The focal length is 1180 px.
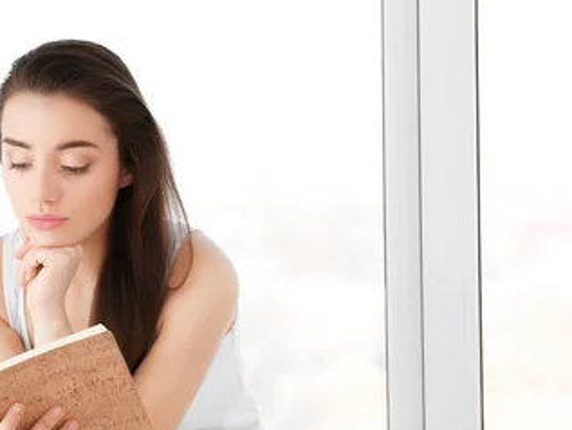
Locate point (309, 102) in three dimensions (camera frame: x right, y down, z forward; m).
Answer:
(0.04, -0.20, 2.15)

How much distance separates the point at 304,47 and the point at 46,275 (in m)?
0.80

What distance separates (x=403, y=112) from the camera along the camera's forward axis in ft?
6.93

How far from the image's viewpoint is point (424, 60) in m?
2.08

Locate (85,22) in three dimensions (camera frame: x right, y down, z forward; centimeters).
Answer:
(-37, -35, 218)

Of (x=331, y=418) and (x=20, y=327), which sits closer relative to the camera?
(x=20, y=327)

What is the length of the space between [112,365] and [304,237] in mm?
936

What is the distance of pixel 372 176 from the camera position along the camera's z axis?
2.15 m

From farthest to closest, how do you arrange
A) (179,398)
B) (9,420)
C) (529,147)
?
(529,147) → (179,398) → (9,420)

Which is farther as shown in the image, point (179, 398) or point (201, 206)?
point (201, 206)

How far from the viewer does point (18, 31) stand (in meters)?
2.21

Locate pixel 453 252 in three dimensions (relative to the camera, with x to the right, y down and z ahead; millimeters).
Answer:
(296, 65, 2080)

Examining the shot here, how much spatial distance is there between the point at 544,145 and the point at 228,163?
57 centimetres

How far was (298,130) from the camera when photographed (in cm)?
215

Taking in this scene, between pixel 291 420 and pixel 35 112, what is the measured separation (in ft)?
2.83

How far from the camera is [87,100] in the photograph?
1.55 m

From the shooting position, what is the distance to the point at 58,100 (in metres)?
1.55

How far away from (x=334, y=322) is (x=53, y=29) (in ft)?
2.46

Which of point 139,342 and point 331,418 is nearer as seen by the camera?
point 139,342

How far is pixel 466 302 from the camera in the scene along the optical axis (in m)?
2.08

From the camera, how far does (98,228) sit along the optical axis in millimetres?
1640

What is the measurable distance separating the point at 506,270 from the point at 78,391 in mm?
1045

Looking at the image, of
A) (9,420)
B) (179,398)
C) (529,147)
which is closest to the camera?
(9,420)
